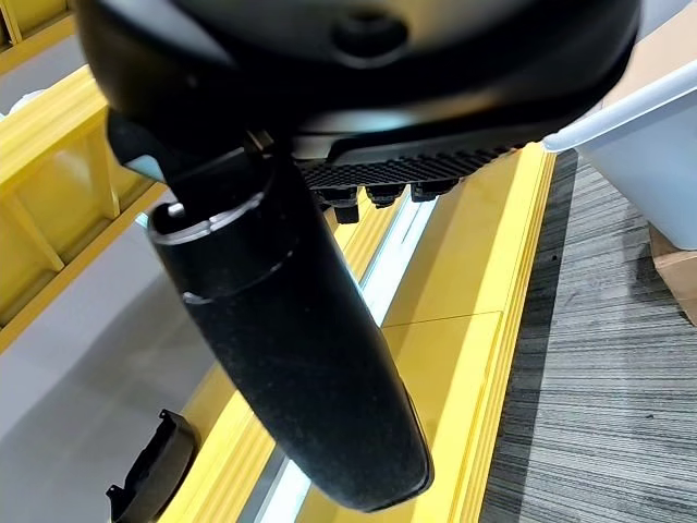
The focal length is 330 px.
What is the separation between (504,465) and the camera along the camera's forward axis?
689 millimetres

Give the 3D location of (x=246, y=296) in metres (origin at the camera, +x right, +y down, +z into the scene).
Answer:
(-0.023, 0.006, 0.074)

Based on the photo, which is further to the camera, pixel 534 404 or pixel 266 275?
pixel 534 404

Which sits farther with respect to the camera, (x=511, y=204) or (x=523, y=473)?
(x=511, y=204)

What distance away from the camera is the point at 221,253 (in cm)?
6.7

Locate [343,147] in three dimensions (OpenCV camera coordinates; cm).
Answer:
(0.0, -2.5, 6.6)

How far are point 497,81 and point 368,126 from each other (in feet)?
0.07

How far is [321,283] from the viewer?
79 millimetres

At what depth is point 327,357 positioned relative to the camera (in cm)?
8.7

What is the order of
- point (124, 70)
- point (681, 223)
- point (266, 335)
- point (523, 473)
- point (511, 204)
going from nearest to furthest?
point (124, 70), point (266, 335), point (681, 223), point (523, 473), point (511, 204)

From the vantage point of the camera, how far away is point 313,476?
0.10m

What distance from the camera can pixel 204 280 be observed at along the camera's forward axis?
0.233 ft

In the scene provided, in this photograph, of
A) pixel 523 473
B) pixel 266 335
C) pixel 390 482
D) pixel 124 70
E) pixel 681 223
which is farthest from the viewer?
pixel 523 473

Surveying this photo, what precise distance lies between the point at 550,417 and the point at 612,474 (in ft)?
0.46

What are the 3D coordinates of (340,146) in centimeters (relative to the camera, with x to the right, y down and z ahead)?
(-0.1, -2.5, 6.5)

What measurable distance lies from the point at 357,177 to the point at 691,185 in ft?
1.81

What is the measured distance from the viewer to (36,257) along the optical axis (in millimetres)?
433

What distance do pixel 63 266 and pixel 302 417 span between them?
0.56 metres

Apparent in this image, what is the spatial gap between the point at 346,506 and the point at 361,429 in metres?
0.03

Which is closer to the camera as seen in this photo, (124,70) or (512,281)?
(124,70)

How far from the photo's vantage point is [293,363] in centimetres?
8.5

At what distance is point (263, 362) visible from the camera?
0.273ft

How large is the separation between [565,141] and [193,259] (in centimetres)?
51.8
